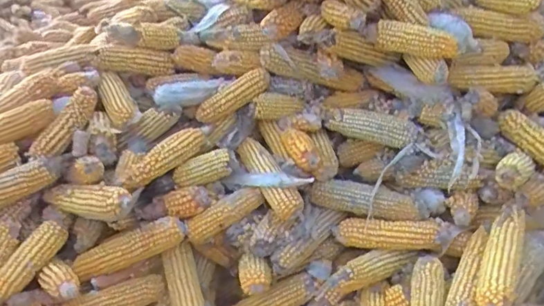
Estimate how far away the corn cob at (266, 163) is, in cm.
85.0
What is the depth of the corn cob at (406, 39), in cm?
79.4
